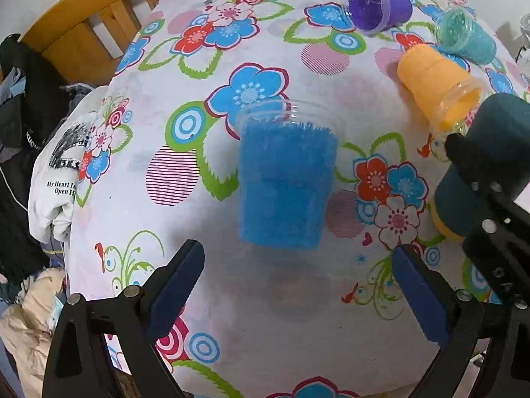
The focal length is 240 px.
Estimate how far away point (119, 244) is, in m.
0.17
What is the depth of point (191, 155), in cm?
20.0
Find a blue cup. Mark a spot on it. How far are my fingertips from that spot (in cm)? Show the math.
Where the fingertips would meet: at (295, 236), depth ≈ 13.1 cm
Blue cup: at (286, 177), depth ≈ 13.0 cm
Ahead = object depth − fingertip depth = 13.0 − 13.1 = -0.1 cm
Right of the fingertips ≈ -0.5 cm
Down from the fingertips ≈ -3.4 cm
Straight-line distance = √(ahead² + right² + down²) = √((-0.1)² + (-0.5)² + (-3.4)²) = 3.4 cm
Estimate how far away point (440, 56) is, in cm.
17.5
